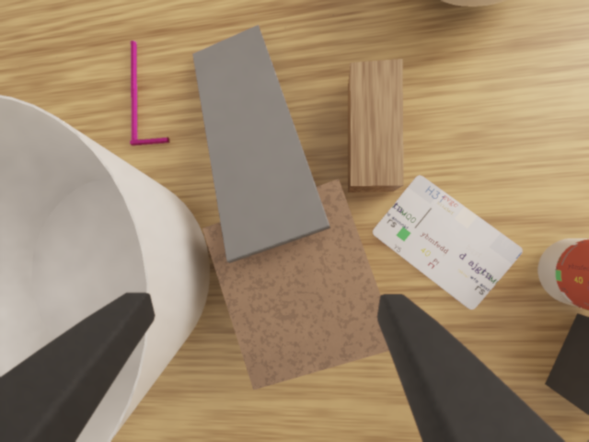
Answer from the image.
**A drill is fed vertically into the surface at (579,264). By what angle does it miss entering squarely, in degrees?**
90°.

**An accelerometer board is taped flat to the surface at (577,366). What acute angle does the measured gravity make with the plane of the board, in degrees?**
0°.

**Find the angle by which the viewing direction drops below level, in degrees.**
82°.

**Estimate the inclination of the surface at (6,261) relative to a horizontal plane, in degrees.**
79°.

